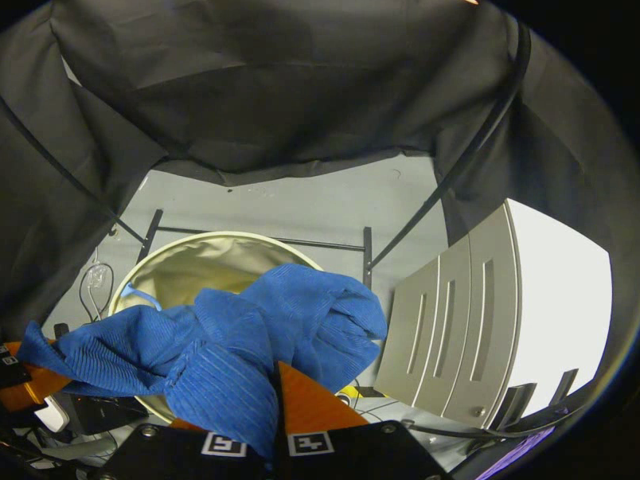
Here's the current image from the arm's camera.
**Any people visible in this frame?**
No, nobody in view.

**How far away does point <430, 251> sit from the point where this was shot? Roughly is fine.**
90 cm

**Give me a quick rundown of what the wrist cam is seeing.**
The gripper is at the bottom of the frame with a blue ribbed cloth bunched up in front of it, over a round cream-coloured fabric bin. A white and grey drawer cabinet is on the right. Black fabric hangs around the back and sides, with a grey floor below.

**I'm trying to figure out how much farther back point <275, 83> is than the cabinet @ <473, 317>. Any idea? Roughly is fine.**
29 cm

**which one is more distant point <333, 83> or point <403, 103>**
Point <403, 103>

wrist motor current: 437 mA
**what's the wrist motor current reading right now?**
The wrist motor current is 437 mA.

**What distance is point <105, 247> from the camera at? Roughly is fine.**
75 cm

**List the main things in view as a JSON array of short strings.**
["blue ribbed cloth", "round cream fabric bin", "white and grey drawer cabinet", "black fabric curtain", "black cables", "gripper with orange parts and black-and-white markers"]

